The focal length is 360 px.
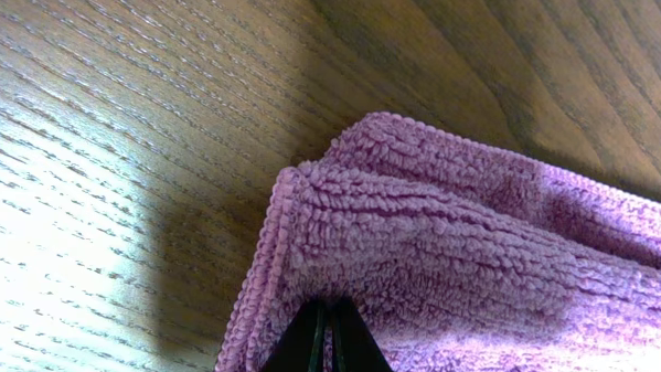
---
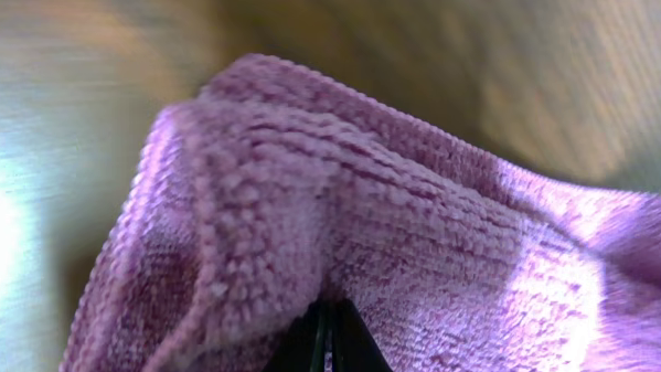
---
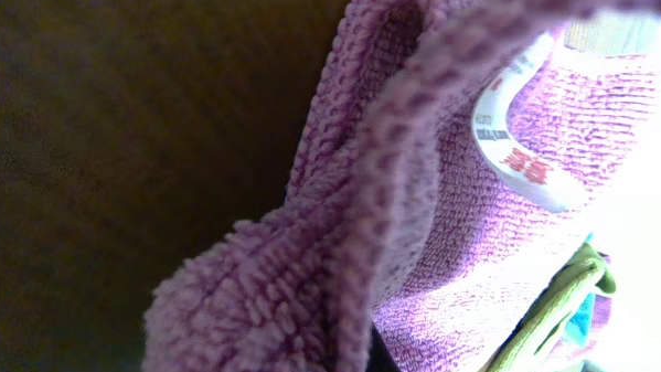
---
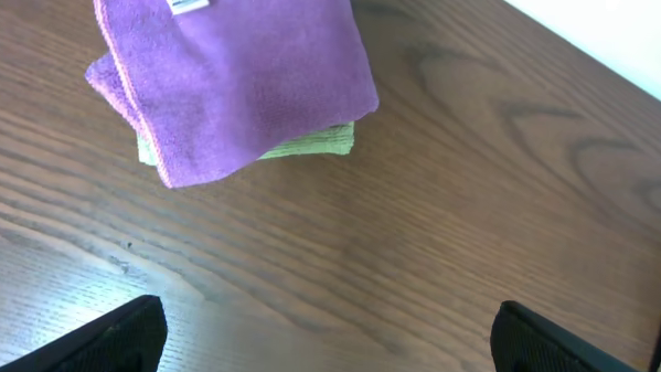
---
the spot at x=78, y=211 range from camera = 245mm.
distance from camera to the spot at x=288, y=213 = 287mm.
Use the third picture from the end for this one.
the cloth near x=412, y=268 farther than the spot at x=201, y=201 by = 29mm.
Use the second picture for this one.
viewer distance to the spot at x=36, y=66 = 62mm.
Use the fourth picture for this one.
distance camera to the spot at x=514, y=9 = 355mm.
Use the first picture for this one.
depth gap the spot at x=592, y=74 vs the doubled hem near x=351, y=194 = 28mm.
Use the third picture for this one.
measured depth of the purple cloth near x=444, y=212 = 143mm.
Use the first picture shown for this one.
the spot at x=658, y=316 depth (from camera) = 124mm.
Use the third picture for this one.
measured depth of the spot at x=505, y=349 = 399mm.
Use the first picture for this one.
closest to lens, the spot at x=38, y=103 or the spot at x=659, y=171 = The spot at x=38, y=103.
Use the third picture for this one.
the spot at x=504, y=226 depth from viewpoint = 152mm.
